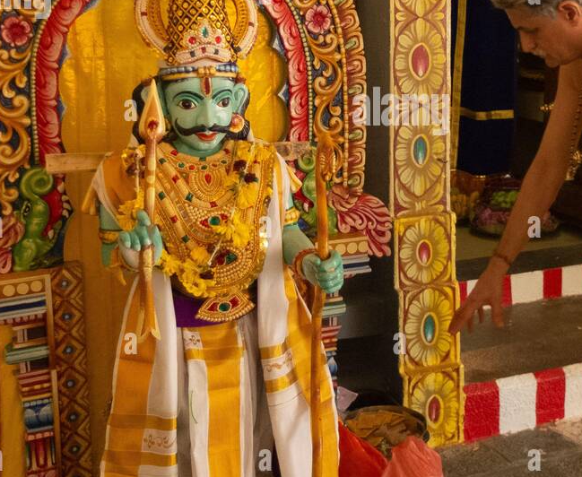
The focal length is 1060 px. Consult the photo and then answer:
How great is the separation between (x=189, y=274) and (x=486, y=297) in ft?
2.90

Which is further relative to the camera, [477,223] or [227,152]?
[477,223]

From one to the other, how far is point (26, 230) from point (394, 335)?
1.43 m

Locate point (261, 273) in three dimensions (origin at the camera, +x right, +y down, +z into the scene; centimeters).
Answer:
(-7, 9, 280)

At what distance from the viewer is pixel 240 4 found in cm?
277

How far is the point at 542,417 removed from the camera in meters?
4.13

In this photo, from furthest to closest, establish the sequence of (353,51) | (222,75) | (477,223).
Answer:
1. (477,223)
2. (353,51)
3. (222,75)

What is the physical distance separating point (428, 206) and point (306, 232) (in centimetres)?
74

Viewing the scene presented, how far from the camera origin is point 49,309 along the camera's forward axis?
10.3 feet

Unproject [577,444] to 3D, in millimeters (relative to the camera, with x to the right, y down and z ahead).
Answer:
(1070, 771, 3961)

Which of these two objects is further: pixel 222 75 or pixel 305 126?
pixel 305 126

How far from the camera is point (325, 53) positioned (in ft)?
10.5

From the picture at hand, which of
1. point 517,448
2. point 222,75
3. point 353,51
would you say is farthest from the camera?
point 517,448

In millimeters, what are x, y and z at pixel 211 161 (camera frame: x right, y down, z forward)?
(-202, -196, 2733)

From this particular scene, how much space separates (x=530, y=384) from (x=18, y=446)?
191 cm

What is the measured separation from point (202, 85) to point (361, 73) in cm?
75

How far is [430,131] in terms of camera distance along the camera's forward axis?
12.5 feet

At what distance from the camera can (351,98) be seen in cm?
326

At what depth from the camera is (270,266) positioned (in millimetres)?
2802

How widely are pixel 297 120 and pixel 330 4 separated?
37 cm

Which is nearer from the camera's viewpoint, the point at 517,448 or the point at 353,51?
the point at 353,51

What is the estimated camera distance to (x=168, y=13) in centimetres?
269

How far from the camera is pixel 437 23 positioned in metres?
3.70
